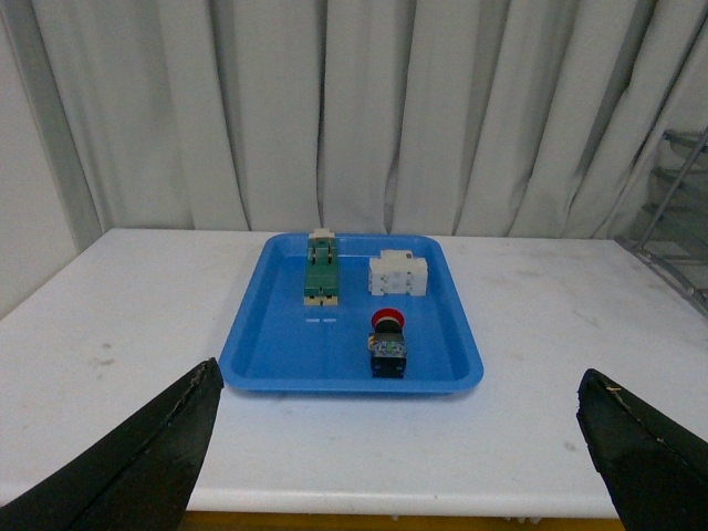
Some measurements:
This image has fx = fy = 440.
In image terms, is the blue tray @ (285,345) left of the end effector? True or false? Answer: True.
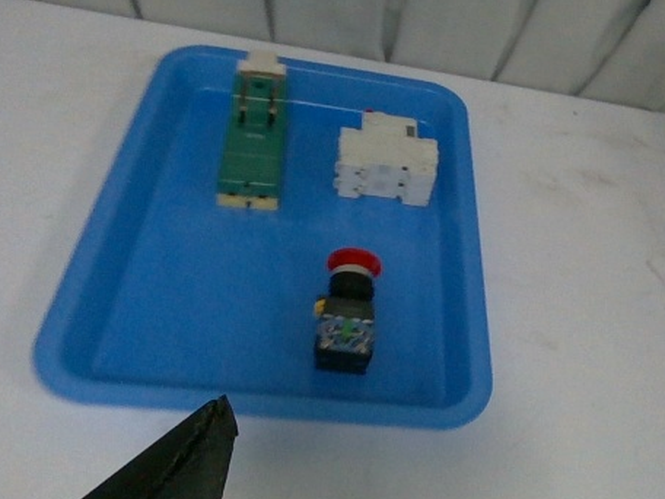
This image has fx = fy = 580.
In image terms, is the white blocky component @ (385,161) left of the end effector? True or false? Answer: True.
